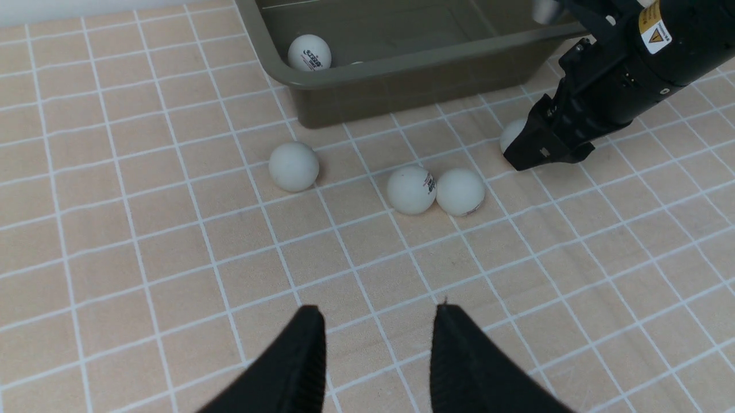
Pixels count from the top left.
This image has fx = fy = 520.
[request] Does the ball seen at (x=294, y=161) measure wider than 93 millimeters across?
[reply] nope
